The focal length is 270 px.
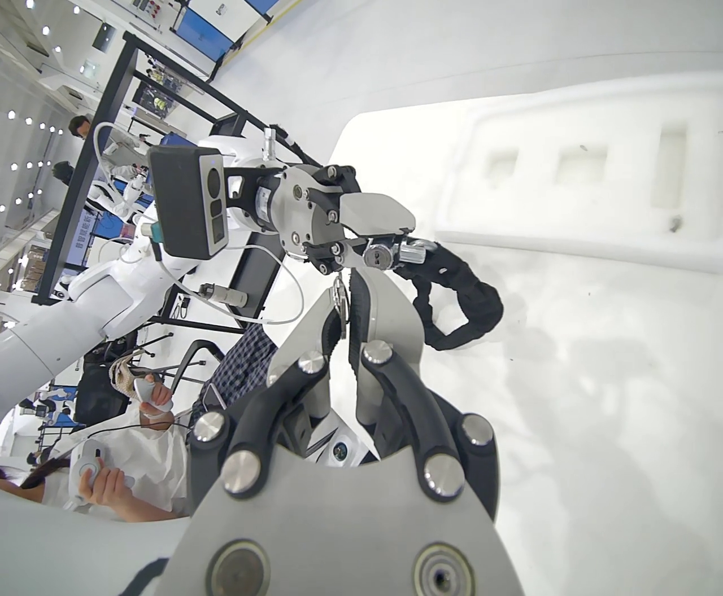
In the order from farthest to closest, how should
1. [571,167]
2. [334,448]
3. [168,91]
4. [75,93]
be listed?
[75,93] > [168,91] > [334,448] > [571,167]

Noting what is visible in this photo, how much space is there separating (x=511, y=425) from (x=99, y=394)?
3.678m

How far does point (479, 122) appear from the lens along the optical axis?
402mm

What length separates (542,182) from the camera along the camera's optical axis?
325 millimetres

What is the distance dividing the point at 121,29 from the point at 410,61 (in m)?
6.252

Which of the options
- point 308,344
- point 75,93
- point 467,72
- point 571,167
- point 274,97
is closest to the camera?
point 308,344

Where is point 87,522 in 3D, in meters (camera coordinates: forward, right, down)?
(0.243, -0.272, 0.250)

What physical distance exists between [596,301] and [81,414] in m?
3.863

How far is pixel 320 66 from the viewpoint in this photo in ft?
7.610

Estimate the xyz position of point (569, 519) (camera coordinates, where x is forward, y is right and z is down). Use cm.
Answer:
(24.8, 23.4, 25.0)

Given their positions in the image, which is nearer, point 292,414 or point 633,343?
point 292,414

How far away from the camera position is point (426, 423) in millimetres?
66

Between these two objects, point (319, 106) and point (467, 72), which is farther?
point (319, 106)

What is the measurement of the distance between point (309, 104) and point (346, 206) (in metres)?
2.574

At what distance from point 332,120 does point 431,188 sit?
1.813 m

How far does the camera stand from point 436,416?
68mm

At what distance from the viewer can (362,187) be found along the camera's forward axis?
0.591 m

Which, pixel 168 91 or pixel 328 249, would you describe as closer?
pixel 328 249

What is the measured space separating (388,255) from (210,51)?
22.655 feet

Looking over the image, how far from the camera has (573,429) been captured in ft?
0.886

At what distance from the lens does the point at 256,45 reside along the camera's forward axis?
4.101 meters

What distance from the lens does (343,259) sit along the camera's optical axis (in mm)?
223

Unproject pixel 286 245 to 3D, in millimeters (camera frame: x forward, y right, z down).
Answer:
(260, -62, -37)
